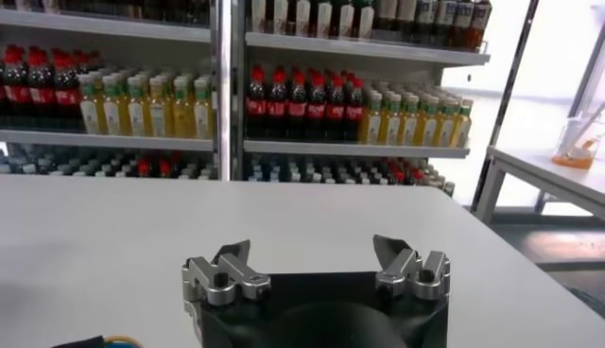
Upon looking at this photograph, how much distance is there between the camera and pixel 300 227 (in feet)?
1.575

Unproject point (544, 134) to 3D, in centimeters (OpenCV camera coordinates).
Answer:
(152.9, -27.7, 199.6)

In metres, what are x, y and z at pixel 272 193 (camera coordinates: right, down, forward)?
(-0.061, 0.028, 0.578)

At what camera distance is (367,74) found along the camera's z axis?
1439 millimetres

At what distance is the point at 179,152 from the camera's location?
129.1cm

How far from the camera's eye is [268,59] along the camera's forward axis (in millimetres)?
1346

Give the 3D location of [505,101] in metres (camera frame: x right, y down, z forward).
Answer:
(0.698, -0.267, 1.089)

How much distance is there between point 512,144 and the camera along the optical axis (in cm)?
199.5

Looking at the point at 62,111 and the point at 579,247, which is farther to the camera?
the point at 579,247

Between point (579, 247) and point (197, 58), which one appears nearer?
point (197, 58)

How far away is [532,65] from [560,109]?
14.57 inches

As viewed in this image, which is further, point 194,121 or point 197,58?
point 197,58

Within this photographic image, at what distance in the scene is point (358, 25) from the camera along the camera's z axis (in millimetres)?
1080

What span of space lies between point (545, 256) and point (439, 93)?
1386mm

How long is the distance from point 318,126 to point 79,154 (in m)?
0.971

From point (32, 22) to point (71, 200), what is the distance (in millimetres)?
808

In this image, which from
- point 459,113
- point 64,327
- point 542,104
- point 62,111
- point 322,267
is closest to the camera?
point 64,327

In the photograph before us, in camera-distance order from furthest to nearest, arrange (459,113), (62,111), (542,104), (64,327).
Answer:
(542,104), (459,113), (62,111), (64,327)

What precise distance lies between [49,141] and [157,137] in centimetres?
34.5

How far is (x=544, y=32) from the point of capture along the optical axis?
5.693 ft

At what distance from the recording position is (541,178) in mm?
893

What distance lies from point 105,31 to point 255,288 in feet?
3.725

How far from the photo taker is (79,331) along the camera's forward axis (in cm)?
28.2
